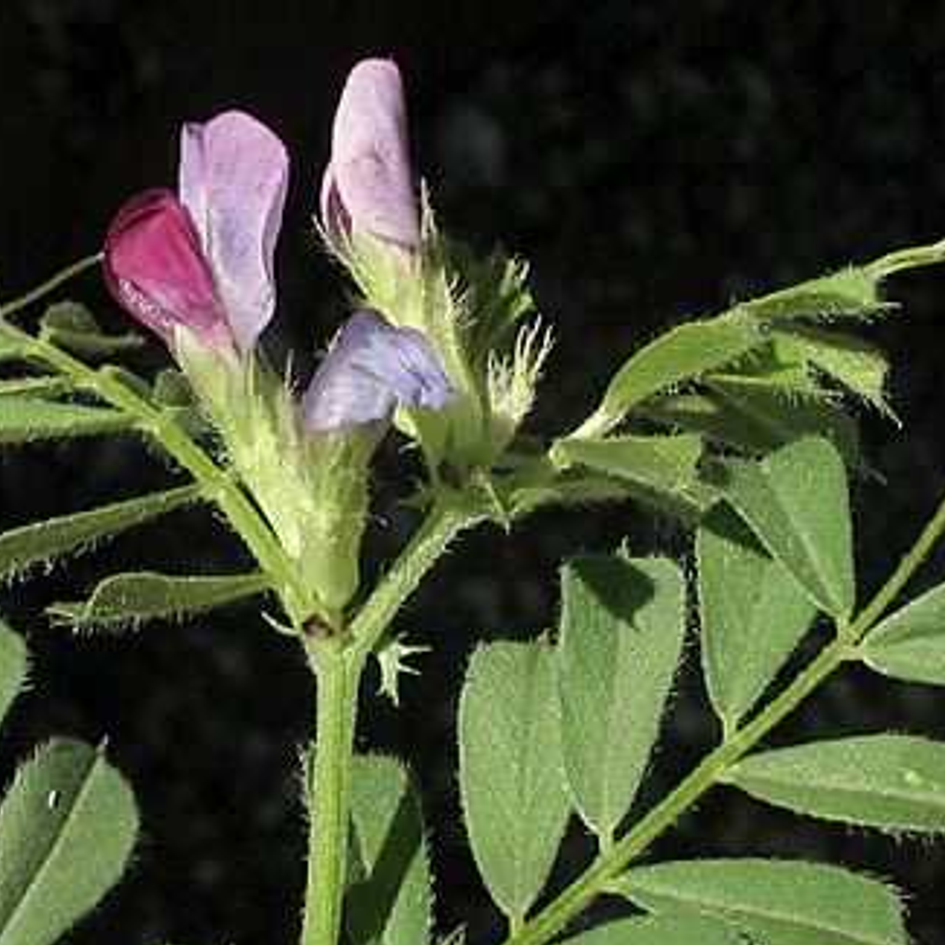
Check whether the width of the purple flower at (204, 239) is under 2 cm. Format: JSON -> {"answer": true}
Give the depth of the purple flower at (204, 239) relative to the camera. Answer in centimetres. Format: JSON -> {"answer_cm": 20.2}
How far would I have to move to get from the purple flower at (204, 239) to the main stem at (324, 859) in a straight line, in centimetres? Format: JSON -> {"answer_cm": 3.4}
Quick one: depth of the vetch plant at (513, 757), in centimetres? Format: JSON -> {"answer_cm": 22.3}
